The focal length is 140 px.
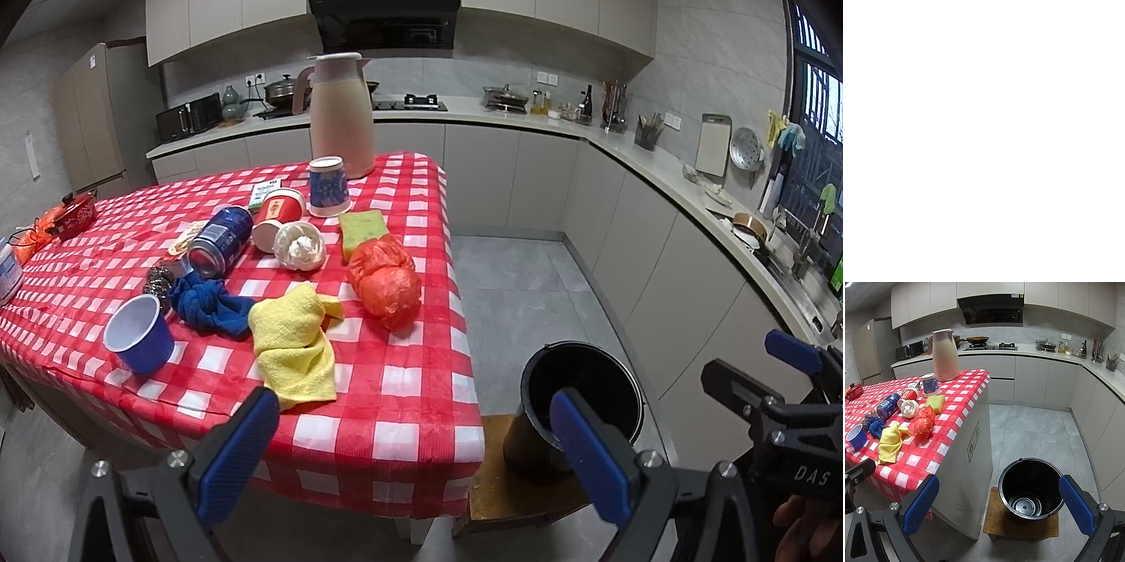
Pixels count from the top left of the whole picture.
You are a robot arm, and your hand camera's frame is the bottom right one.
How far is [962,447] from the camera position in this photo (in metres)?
0.486

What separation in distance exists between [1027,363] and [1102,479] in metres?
1.552

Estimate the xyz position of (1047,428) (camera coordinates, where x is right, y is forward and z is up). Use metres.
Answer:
(0.776, 1.653, -0.069)

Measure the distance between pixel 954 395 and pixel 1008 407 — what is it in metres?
1.592

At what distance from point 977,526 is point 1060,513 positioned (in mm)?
652

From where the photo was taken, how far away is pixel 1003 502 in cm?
39.3

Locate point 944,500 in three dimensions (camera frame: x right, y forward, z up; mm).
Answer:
(-116, 340, -213)

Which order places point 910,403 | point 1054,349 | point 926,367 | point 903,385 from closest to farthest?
point 910,403 → point 903,385 → point 1054,349 → point 926,367

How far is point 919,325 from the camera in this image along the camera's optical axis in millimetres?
2023

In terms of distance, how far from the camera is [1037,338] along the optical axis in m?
1.849

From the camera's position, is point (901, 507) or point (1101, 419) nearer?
point (901, 507)

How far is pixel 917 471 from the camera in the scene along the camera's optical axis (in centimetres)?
26.9

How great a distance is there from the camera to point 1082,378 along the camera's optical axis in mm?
1404

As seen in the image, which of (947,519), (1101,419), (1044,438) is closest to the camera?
(947,519)

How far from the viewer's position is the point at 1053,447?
1.403 m

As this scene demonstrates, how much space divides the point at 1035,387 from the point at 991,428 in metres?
0.825

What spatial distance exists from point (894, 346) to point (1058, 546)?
360.4cm

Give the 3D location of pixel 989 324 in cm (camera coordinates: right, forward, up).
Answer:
(2.6, 188.4, 154.7)

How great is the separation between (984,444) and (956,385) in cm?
39.5

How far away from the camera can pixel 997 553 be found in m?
0.668

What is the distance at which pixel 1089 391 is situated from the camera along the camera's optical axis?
1255 millimetres

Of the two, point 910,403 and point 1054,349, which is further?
point 1054,349

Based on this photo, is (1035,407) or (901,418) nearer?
(901,418)
